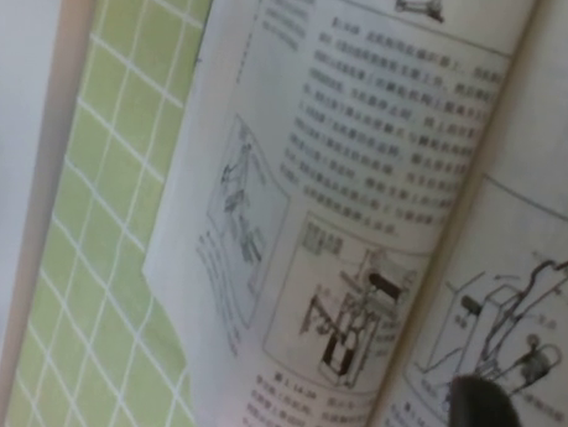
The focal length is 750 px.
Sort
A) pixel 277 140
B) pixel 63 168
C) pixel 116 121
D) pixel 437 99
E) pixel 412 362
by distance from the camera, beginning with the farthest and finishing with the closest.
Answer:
pixel 63 168 → pixel 116 121 → pixel 277 140 → pixel 412 362 → pixel 437 99

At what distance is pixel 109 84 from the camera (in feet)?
1.461

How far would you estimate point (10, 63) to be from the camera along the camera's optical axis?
0.596m

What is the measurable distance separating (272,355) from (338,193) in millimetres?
55

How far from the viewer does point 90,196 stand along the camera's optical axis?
0.458m

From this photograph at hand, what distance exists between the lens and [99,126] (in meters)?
0.454

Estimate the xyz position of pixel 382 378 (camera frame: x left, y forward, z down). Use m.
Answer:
(-0.030, 0.225, 0.050)

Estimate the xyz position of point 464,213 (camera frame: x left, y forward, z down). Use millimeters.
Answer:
(-50, 207, 0)

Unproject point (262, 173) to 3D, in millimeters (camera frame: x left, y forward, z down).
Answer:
(7, 258, -14)

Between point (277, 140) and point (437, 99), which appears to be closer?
point (437, 99)

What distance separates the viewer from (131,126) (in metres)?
0.421

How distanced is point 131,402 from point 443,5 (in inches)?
11.36

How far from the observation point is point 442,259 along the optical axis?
21.2 cm

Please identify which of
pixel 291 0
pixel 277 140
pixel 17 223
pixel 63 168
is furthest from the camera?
pixel 17 223

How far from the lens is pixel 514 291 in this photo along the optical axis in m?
0.193

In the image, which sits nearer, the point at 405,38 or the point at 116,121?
the point at 405,38

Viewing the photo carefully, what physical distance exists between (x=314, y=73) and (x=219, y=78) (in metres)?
0.124

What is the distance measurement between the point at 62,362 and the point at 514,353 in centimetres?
35.3

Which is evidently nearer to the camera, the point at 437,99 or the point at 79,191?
the point at 437,99

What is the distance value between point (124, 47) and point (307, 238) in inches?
10.20

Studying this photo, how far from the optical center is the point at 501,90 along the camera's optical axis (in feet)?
0.653

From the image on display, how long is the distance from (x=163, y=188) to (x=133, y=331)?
0.081 meters

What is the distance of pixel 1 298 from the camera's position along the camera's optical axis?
0.592 m
